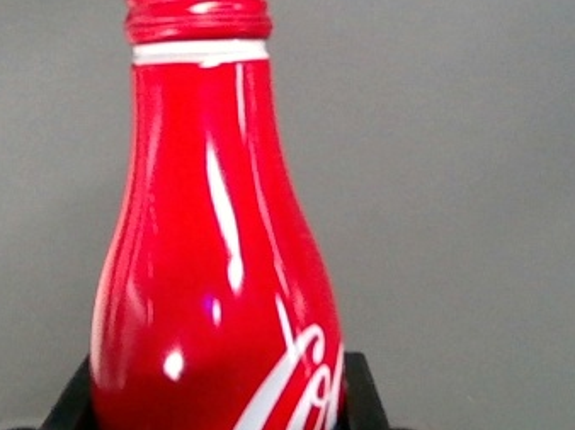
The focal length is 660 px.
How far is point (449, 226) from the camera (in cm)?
51.0
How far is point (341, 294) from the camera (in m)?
0.514
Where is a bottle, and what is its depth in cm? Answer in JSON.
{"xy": [215, 357], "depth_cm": 11.6}
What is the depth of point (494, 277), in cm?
52.3
